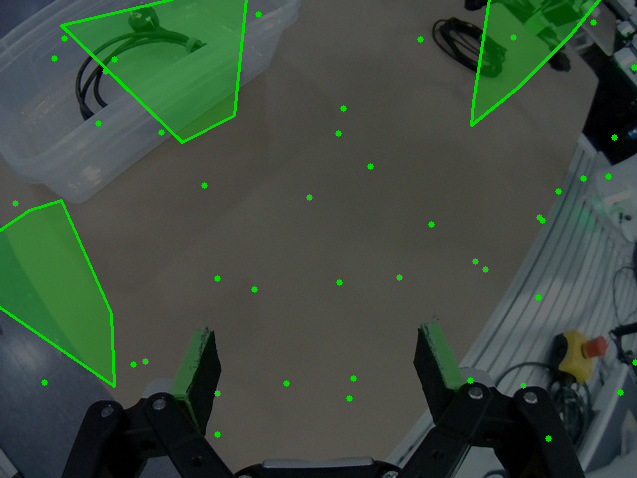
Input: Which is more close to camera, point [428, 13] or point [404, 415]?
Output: The closer one is point [404, 415].
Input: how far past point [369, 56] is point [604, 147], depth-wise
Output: The gap is 1514 millimetres.
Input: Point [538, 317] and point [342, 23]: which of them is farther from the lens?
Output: It would be point [538, 317].
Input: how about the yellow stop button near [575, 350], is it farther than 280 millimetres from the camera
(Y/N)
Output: Y
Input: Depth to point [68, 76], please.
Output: 339 millimetres from the camera.
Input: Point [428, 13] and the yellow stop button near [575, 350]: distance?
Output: Close to 666 millimetres.
